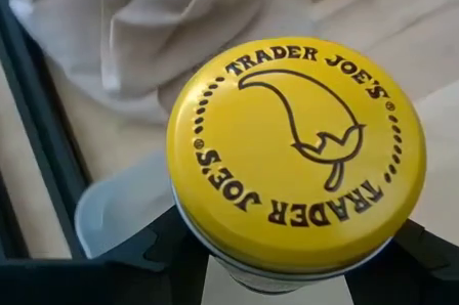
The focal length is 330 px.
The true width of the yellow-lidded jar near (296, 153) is 4.8 cm.
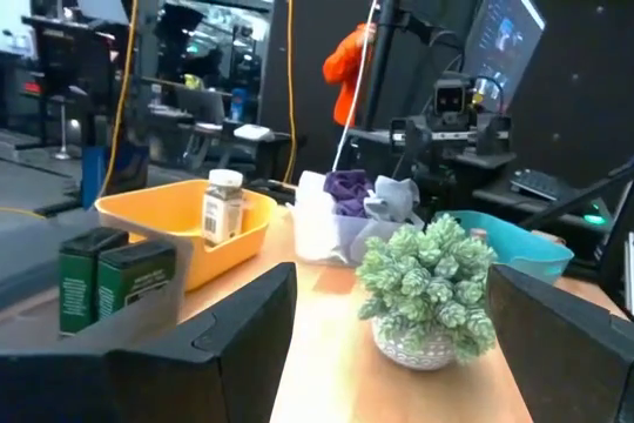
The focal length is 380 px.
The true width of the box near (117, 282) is 4.5 cm.
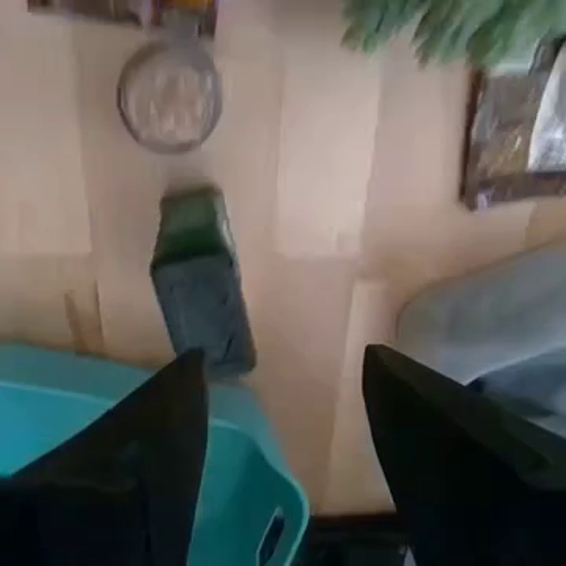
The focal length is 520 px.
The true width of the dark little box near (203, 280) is 3.2 cm.
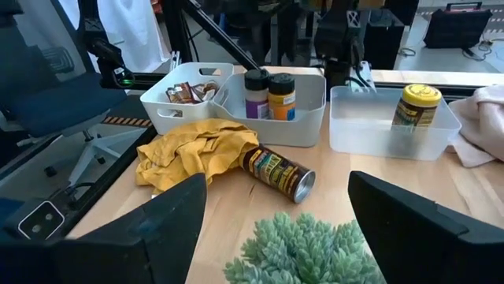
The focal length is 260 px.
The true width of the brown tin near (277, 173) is 4.5 cm.
